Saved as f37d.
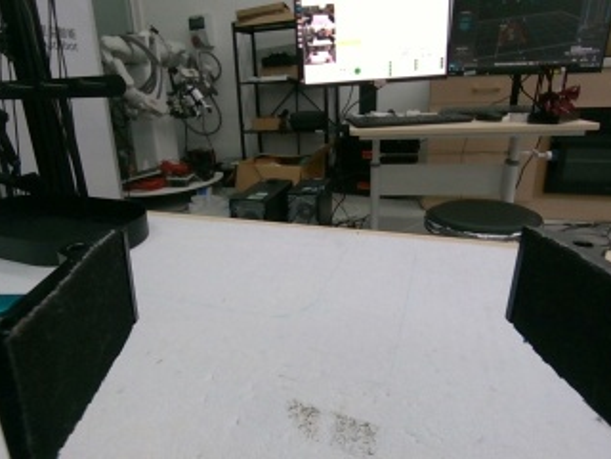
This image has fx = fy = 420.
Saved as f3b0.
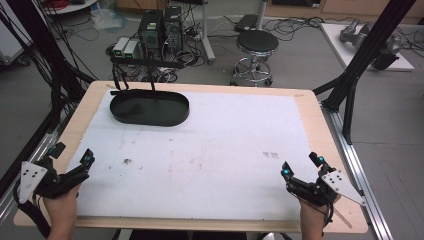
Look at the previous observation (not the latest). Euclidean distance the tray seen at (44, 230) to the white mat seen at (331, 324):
44.1 cm
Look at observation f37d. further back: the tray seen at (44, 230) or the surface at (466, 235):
The surface at (466, 235)
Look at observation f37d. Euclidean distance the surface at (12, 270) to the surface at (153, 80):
275.1 cm
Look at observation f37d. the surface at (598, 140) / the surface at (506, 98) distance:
56.1 cm
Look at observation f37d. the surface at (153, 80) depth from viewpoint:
283.3 cm
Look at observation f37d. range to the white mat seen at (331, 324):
31.8 cm
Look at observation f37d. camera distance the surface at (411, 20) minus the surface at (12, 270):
123.6 cm
